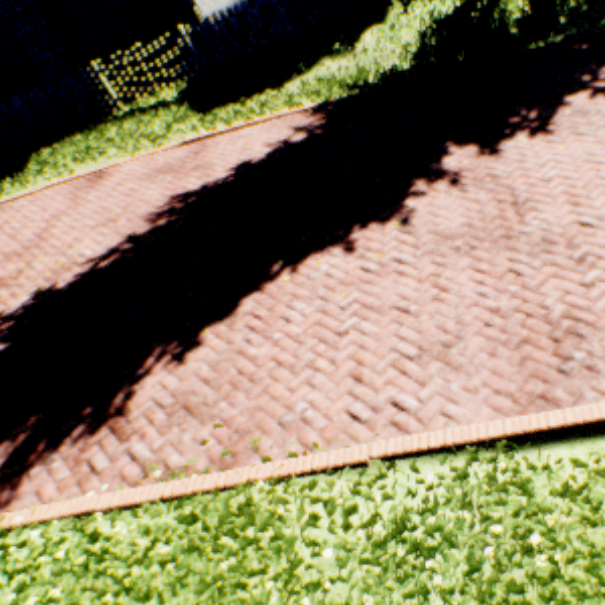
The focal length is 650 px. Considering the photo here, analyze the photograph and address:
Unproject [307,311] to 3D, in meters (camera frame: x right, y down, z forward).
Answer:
(0.11, 0.12, 7.61)

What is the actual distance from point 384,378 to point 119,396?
306 centimetres

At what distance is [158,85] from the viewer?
1874cm

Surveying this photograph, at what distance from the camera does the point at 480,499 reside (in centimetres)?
468

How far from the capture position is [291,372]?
22.2ft

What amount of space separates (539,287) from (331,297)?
7.99 feet

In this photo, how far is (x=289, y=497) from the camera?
5415 millimetres

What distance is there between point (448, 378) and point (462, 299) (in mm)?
1224

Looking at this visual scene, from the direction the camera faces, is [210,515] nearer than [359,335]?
Yes

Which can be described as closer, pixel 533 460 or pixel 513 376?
pixel 533 460

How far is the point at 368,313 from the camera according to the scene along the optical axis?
716cm

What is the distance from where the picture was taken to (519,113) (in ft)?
33.9

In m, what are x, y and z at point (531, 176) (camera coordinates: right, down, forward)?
(3.15, -1.73, 8.48)

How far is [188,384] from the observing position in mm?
7235

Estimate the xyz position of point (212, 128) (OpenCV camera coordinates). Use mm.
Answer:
(-1847, -3848, 15153)

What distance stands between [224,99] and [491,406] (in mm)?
13278

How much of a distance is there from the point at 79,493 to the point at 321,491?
97.6 inches

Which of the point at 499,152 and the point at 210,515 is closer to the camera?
the point at 210,515

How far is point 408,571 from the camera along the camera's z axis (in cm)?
435

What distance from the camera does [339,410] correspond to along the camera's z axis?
19.8 ft

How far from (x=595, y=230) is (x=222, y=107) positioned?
11.3 m

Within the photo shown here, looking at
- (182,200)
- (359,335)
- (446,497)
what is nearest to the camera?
(446,497)

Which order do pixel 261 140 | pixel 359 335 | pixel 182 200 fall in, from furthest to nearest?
pixel 261 140
pixel 182 200
pixel 359 335
